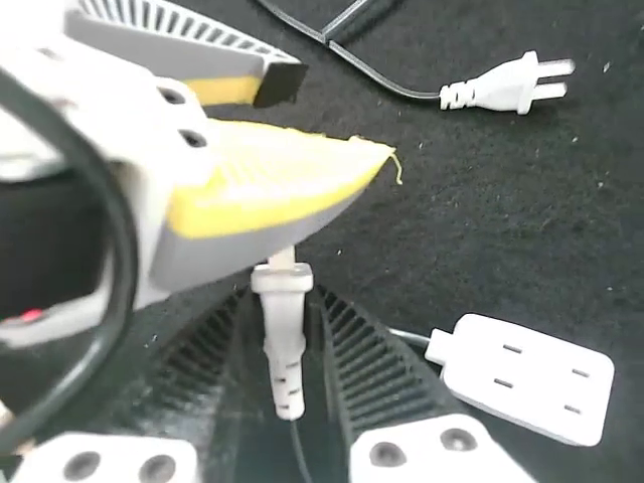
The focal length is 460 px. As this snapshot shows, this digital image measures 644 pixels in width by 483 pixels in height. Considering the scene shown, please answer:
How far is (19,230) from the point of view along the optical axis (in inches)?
2.36

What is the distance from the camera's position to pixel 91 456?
72 millimetres

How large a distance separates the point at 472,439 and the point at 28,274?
7.3 centimetres

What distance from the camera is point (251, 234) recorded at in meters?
0.08

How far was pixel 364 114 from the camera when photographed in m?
0.21

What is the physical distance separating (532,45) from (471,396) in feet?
0.55

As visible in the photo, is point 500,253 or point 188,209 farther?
point 500,253

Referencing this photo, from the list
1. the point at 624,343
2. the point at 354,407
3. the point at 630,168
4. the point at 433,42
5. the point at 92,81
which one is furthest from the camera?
the point at 433,42

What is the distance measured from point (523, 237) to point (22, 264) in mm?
174

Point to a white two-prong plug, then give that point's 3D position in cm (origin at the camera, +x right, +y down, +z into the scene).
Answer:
(283, 352), at (-0.9, 3.2, 12.6)

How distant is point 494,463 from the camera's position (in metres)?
0.07

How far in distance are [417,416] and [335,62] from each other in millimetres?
180

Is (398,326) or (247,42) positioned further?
(398,326)

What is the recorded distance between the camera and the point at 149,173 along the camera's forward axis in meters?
0.06

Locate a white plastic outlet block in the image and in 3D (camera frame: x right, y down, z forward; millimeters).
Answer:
(523, 377), at (67, 46, 147)

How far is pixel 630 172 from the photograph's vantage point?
194 millimetres

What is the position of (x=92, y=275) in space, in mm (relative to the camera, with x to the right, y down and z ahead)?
(-34, 6, 70)

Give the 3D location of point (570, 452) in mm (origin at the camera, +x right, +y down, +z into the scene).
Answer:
(87, 74, 156)

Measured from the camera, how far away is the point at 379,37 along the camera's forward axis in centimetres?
22.5
